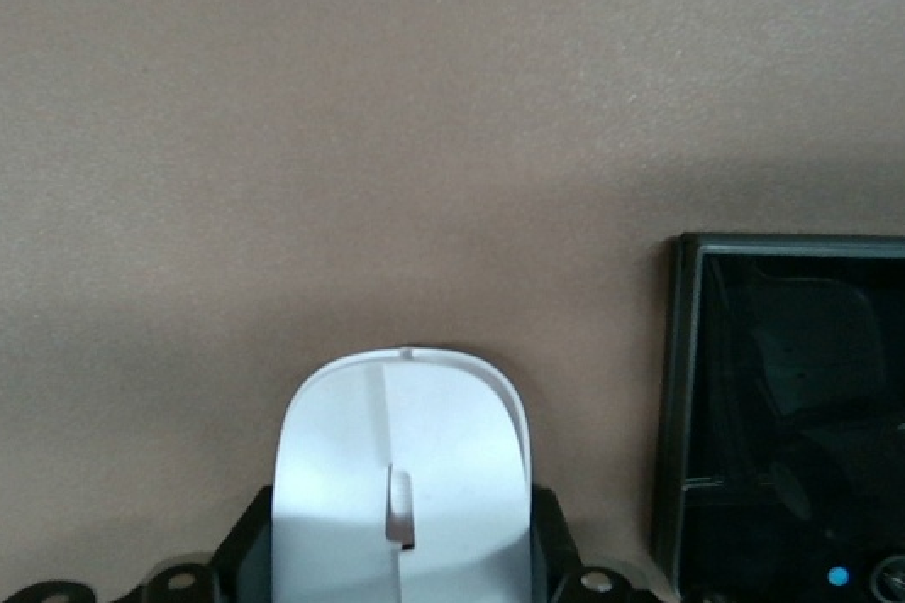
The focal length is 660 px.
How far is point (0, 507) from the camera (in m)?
0.15
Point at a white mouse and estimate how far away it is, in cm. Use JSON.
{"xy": [399, 525], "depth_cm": 13.4}
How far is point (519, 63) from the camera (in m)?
0.14
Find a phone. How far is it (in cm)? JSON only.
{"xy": [822, 422], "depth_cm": 13.6}
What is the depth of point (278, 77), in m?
0.14
